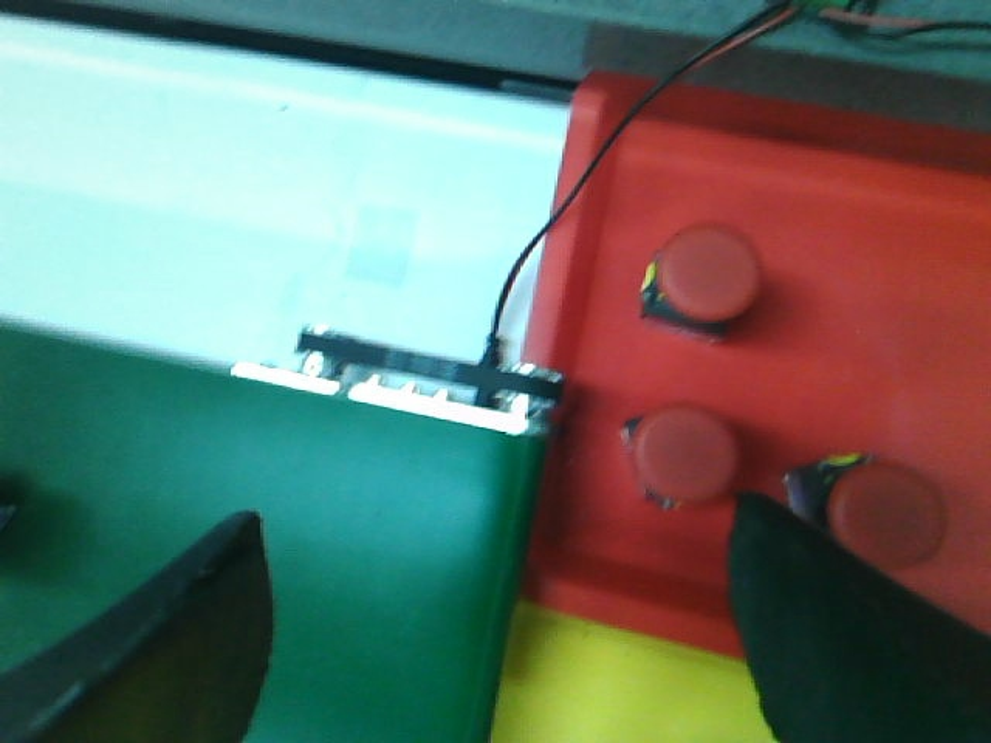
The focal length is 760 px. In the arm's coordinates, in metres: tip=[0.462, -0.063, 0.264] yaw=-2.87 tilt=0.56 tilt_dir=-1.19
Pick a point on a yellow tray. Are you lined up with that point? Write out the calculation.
Yellow tray: at (620, 688)
Going straight down, the gripper lands at: (544, 525)
Gap right in the picture ≈ 0.030 m
Gap up in the picture ≈ -0.070 m
Picture right, in the arm's axes = (cos(yaw), sin(yaw)) = (cos(-2.87), sin(-2.87)) = (-0.963, -0.268)
Picture up, in the arm's axes = (-sin(yaw), cos(yaw)) = (0.268, -0.963)
Move = gap right × picture right + gap up × picture up = 0.030 × (-0.963, -0.268) + (-0.070) × (0.268, -0.963) = (-0.048, 0.059) m
Target = tip + move = (0.462, -0.063) + (-0.048, 0.059) = (0.414, -0.004) m
Distance to move = √((-0.048)² + 0.059²) = 0.076 m
Lined up (within 0.02 m)? 0.076 ≥ 0.02, so no
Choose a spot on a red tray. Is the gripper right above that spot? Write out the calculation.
Red tray: at (867, 186)
Going straight down, the gripper lands at: (544, 525)
Gap right in the picture ≈ 0.153 m
Gap up in the picture ≈ 0.148 m
Picture right, in the arm's axes = (cos(yaw), sin(yaw)) = (cos(-2.87), sin(-2.87)) = (-0.963, -0.268)
Picture up, in the arm's axes = (-sin(yaw), cos(yaw)) = (0.268, -0.963)
Move = gap right × picture right + gap up × picture up = 0.153 × (-0.963, -0.268) + 0.148 × (0.268, -0.963) = (-0.108, -0.184) m
Target = tip + move = (0.462, -0.063) + (-0.108, -0.184) = (0.354, -0.247) m
Distance to move = √((-0.108)² + (-0.184)²) = 0.213 m
Lined up (within 0.02 m)? 0.213 ≥ 0.02, so no
